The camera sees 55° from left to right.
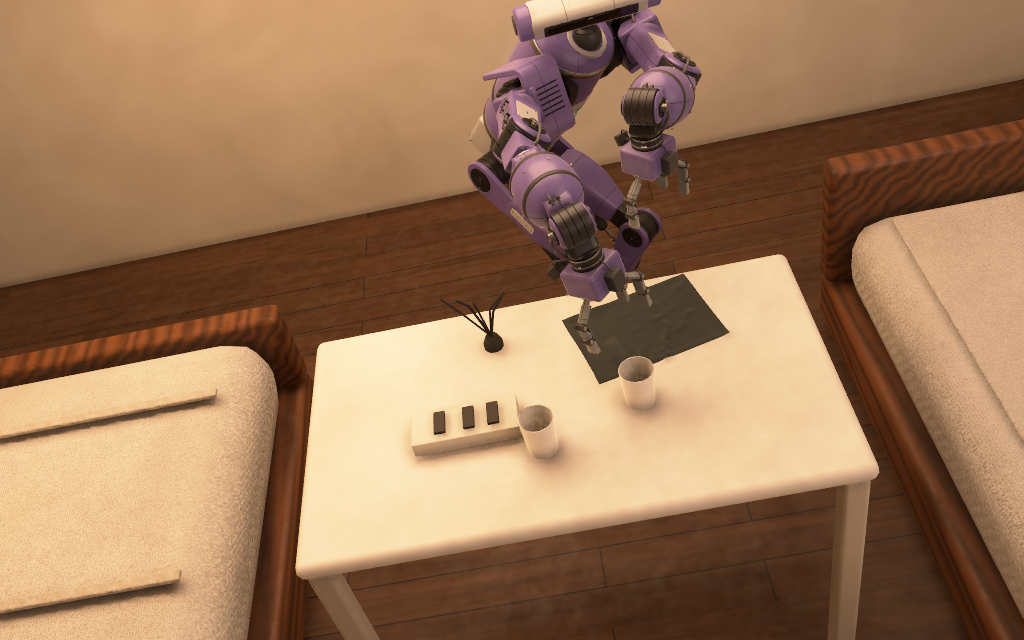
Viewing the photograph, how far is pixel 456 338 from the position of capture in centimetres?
220.6

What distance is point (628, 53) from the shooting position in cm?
240.2

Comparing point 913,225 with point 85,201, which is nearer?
point 913,225

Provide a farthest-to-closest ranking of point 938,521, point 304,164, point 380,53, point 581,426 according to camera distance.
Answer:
point 304,164
point 380,53
point 938,521
point 581,426

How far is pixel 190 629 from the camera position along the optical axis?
6.879 feet

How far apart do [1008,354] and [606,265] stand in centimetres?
106.2

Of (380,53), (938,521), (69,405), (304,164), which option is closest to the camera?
(938,521)

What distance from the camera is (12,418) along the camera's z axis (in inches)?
105.01

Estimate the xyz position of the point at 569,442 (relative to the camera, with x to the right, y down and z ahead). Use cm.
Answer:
(11.3, 24.2, 193.0)

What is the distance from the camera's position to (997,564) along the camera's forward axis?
2.047m

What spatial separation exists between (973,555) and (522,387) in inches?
42.02

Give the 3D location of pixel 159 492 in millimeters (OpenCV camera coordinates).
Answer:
(-853, 418, 2369)

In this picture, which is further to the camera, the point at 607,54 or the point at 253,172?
the point at 253,172

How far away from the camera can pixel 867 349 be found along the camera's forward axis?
2634 mm

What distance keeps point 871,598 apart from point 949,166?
113.2 centimetres

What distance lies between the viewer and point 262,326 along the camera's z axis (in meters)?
2.774

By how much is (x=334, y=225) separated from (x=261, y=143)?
17.11 inches

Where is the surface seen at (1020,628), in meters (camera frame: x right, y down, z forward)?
(1.050, 0.637, 2.021)

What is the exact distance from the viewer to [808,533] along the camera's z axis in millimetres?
2518

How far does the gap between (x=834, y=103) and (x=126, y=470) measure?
110.81 inches

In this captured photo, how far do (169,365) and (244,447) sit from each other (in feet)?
1.262

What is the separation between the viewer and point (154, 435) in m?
2.514
